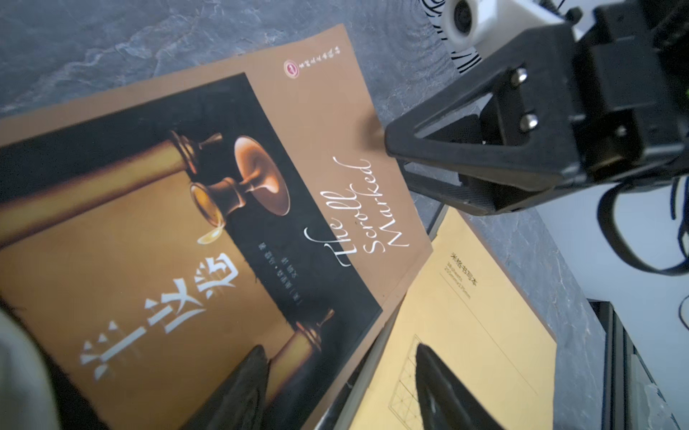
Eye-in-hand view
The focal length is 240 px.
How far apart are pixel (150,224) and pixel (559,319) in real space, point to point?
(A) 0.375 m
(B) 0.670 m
A
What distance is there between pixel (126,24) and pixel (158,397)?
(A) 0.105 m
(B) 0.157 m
B
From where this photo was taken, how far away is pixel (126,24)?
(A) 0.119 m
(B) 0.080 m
A
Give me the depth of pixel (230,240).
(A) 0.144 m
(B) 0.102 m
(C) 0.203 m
B
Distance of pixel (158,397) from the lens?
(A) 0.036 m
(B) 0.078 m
B
